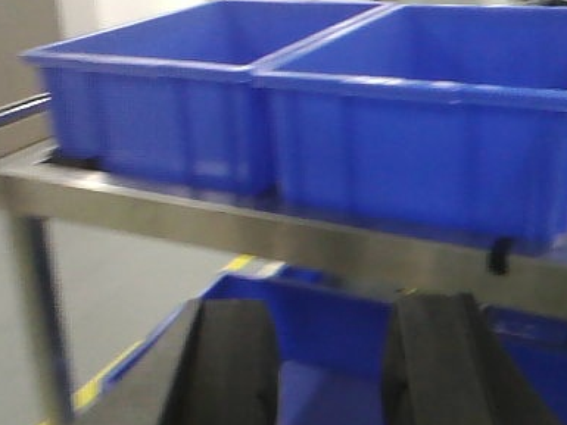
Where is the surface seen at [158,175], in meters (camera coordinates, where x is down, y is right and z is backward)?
(-0.046, -0.155, -0.915)

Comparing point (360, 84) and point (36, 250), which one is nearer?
point (360, 84)

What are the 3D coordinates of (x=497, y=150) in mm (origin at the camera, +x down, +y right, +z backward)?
(-58, 202, -678)

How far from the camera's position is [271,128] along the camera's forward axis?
826 millimetres

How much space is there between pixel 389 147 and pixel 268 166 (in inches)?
6.62

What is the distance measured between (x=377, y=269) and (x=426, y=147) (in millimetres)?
137

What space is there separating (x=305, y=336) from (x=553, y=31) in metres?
0.671

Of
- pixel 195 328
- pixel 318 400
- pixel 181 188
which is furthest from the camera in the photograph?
pixel 318 400

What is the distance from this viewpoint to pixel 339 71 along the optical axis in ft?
3.078

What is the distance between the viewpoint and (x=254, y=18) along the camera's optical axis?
126.5cm

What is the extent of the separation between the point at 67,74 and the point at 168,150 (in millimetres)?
170

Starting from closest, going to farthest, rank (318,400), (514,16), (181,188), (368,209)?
(368,209), (181,188), (514,16), (318,400)

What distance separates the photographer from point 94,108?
36.46 inches

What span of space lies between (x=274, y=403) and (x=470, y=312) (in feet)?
0.119

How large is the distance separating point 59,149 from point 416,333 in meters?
0.942

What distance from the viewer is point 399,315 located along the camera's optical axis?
116 mm

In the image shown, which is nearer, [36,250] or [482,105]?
[482,105]

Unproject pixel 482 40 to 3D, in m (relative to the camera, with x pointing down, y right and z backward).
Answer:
(-0.260, 0.300, -1.074)

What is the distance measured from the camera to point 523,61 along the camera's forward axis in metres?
1.055

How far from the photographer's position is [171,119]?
86.8 cm

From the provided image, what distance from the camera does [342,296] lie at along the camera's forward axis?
4.155ft

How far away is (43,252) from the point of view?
1032 mm
